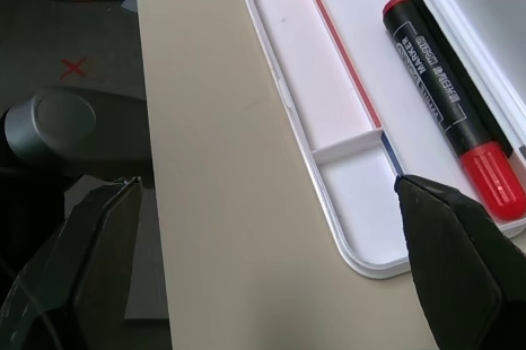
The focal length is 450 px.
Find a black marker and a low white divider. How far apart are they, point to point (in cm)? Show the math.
Black marker: at (439, 84), depth ~ 20.7 cm
Low white divider: at (349, 143), depth ~ 21.1 cm
Difference in the image plane ~ 5.0 cm
Depth difference = 21.1 - 20.7 = 0.4 cm
Straight-line distance = sqrt(difference in the image plane**2 + depth difference**2) = sqrt(5.0**2 + 0.4**2) = 5.0 cm
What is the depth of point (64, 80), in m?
1.267
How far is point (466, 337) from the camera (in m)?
0.085
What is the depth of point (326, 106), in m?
0.229
